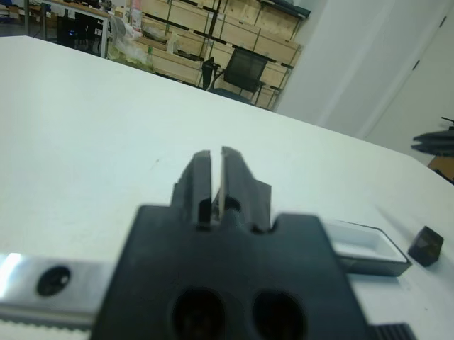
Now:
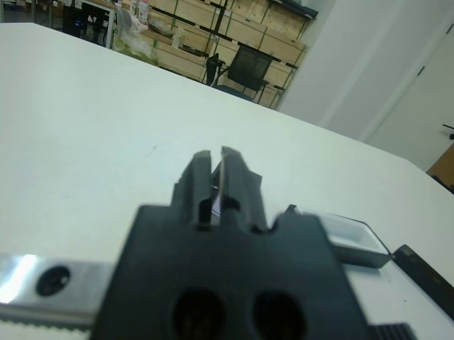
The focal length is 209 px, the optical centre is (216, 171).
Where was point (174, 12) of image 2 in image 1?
[167, 18]
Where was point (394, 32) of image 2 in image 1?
[387, 28]
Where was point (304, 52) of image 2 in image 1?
[299, 52]
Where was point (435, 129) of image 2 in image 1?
[434, 122]
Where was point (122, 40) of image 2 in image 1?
[117, 48]
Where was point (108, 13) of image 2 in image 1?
[101, 21]
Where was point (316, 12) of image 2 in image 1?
[309, 11]
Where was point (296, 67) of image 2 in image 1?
[292, 67]
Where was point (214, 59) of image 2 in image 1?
[209, 63]
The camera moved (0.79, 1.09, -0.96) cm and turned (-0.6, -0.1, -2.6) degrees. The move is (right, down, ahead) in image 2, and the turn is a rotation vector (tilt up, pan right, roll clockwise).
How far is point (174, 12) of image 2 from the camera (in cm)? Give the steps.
In image 1: (167, 18)
Lens distortion: small
Corrected for the turn = (167, 18) rotated by (0.6, 0.1, 2.6) degrees = (174, 13)
Disparity in y = 13 − 12 = 1 px, too small to triangulate
Depth by eye ≈ 301.6 cm
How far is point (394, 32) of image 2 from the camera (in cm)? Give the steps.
In image 1: (387, 28)
Lens distortion: too large to triangulate
Depth by eye ≈ 262.6 cm
